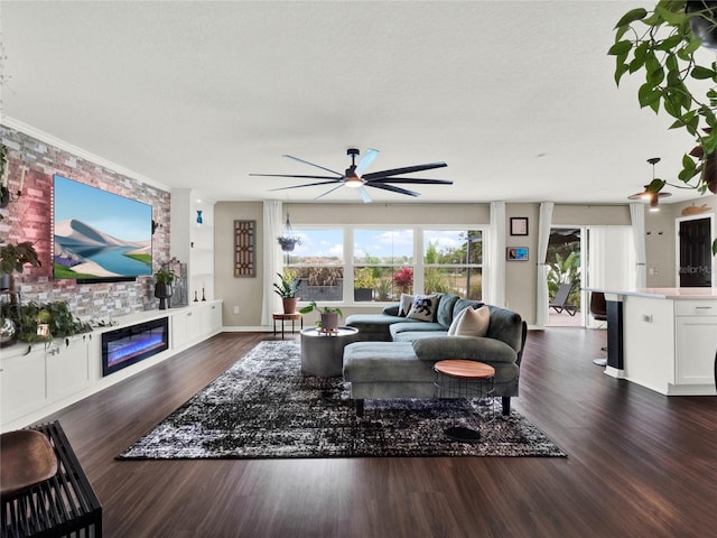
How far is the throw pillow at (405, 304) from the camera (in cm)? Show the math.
Endpoints: (408, 293), (403, 316)
Actual span ~ 35.8 cm
Apparent span = sqrt((408 - 403)**2 + (316 - 293)**2) = 24 px
Focal length ~ 360 px
Depth = focal length * actual span / apparent span = 360 * 35.8 / 24 = 537.0 cm
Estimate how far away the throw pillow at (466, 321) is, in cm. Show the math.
Endpoints: (450, 326), (488, 326)
Actual span ~ 35.4 cm
Apparent span = 488 - 450 = 38 px
Depth = focal length * actual span / apparent span = 360 * 35.4 / 38 = 335.4 cm
